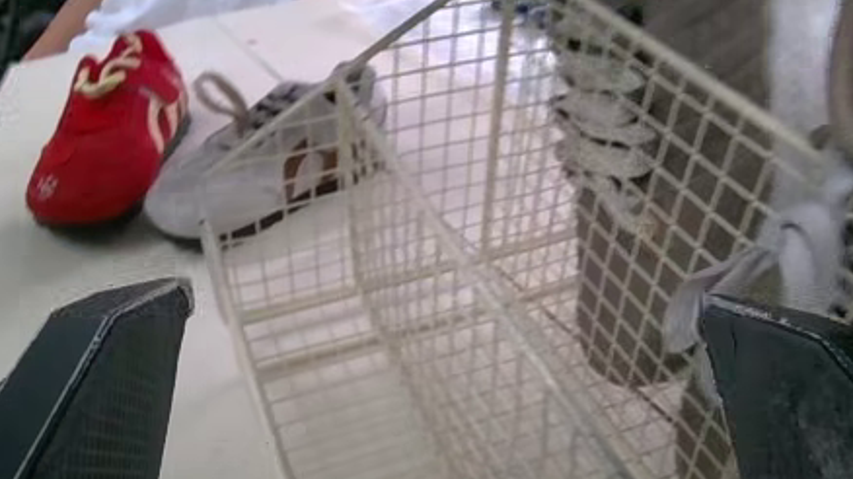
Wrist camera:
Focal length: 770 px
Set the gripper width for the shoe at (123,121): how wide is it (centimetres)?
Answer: 6.2 centimeters
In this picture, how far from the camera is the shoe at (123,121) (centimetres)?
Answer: 46.1 centimeters
